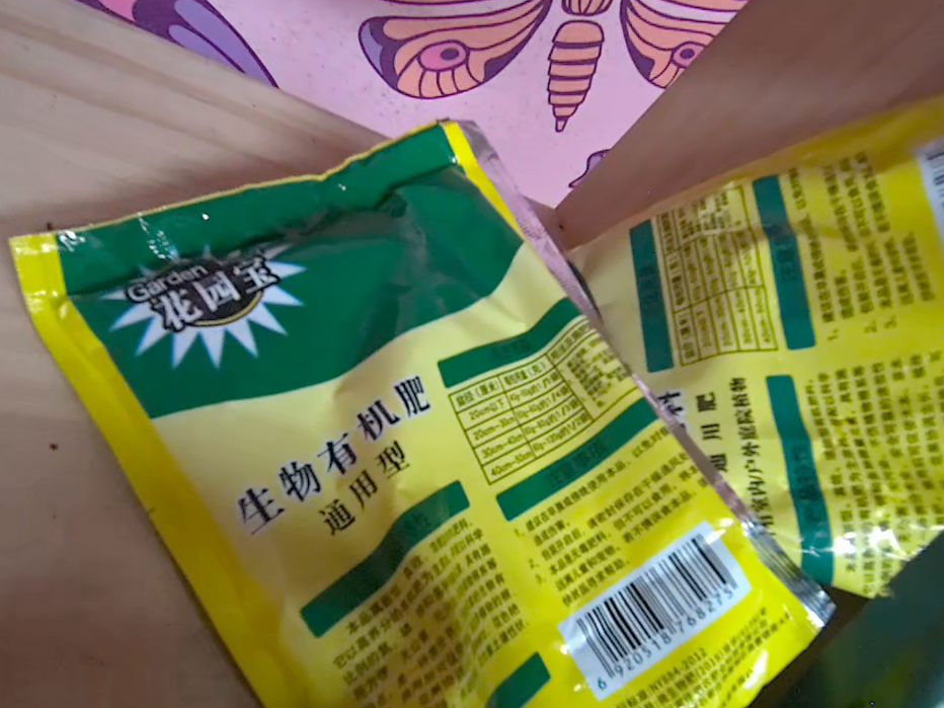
Before I do anything, I need to know how wide the barcode at (689,584) is. Reply in plain English.

Something like 15 mm.

In this picture, how far from the camera is the yellow fertilizer bag at (493,598)? Reply in plain English.

117 mm.

What's the depth to the barcode at (689,584)? Reply in plain English.

Around 130 mm.

